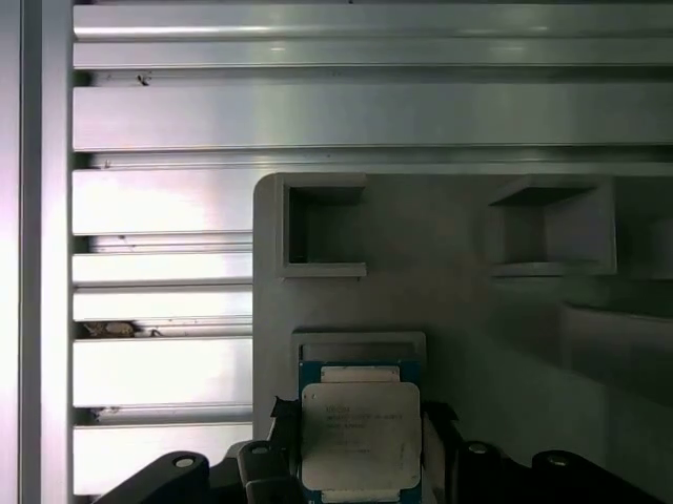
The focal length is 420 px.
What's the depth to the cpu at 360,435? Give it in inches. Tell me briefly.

Close to 5.8 in.

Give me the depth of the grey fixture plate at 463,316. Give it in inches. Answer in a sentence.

That's 7.5 in.

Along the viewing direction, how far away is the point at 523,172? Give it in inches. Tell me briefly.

Roughly 7.9 in.

